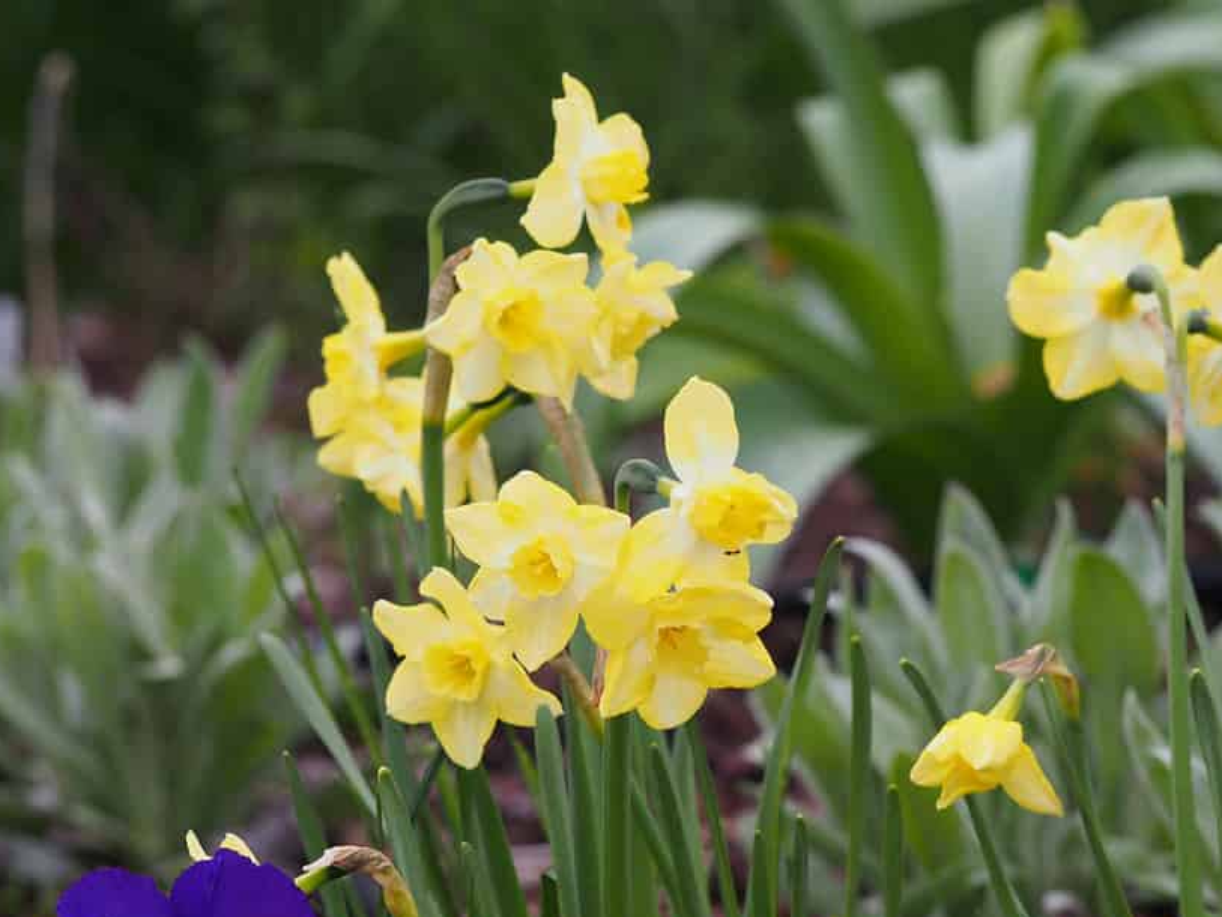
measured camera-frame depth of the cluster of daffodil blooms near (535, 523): 19.1 inches
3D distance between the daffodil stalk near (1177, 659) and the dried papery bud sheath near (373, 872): 6.5 inches
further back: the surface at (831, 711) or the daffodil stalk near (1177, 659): the surface at (831, 711)
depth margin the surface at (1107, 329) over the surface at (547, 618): 3.3 inches
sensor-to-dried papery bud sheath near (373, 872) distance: 19.7 inches
